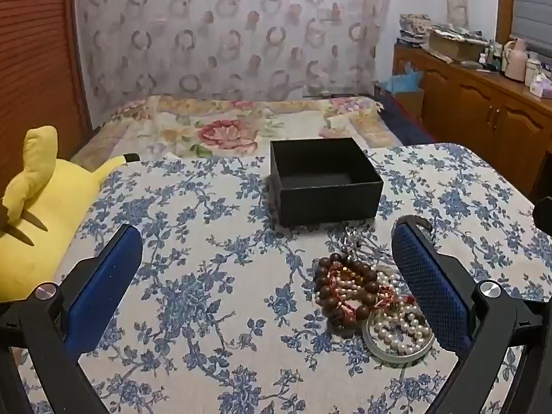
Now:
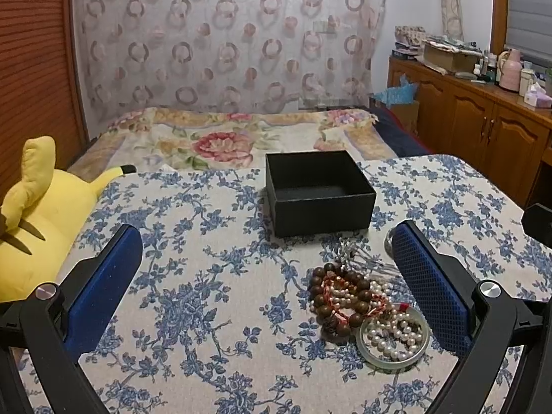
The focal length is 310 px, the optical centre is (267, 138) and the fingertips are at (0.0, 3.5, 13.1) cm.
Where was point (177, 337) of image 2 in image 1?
[180, 329]
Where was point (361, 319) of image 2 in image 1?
[368, 311]
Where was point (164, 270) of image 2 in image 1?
[167, 260]
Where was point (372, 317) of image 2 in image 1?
[379, 309]
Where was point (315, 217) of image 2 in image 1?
[321, 205]
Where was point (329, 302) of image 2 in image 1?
[336, 293]
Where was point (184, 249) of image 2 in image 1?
[188, 238]
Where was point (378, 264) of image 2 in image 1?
[385, 254]
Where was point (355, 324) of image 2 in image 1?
[362, 317]
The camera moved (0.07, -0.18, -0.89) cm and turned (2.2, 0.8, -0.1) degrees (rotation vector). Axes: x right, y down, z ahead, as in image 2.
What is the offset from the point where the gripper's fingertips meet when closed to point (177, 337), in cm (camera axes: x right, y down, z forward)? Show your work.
Same point in image 1: (180, 329)
Lens distortion: too large to triangulate
Estimated depth ≈ 23.5 cm
Right of the camera ≈ -8.3 cm
Down from the camera ≈ 18.5 cm
From the fingertips = (right, down, depth) - fingertips = (-8.3, 18.5, 23.5) - (0.0, 3.5, 13.1) = (-8.3, 15.0, 10.4) cm
Between the fingers? no
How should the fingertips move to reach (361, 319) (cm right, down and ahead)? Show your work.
Same point in image 1: (368, 311)
Lens distortion: too large to triangulate
Estimated depth ≈ 23.5 cm
Right of the camera ≈ 8.5 cm
Down from the camera ≈ 16.4 cm
From the fingertips = (right, down, depth) - fingertips = (8.5, 16.4, 23.5) - (0.0, 3.5, 13.1) = (8.5, 12.9, 10.4) cm
Between the fingers? no
